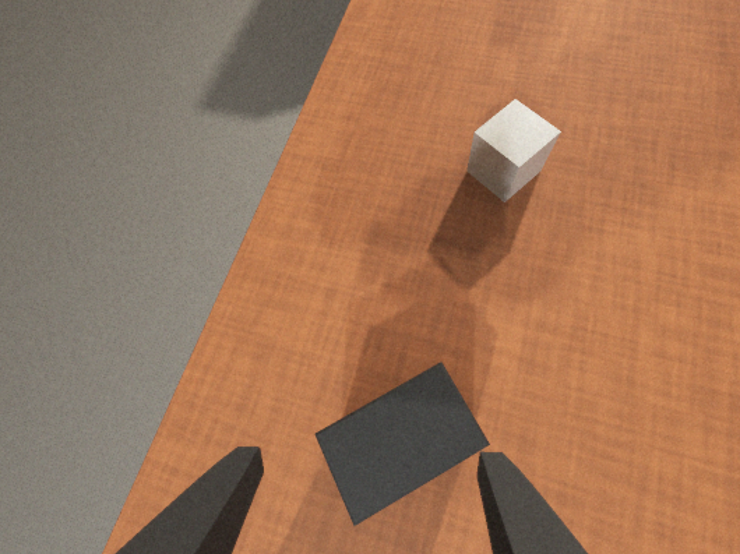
### From the viewpoint of this shot, is the spot at pixel (50, 208) under 40 inches away?
no

### From the viewpoint of this shot, is the block @ (400, 443) under 10 inches away?
yes

### From the viewpoint of this shot, is the spot at pixel (9, 345) under 100 inches away?
yes

### From the viewpoint of this shot, is the spot at pixel (437, 141) under 15 inches away?
yes

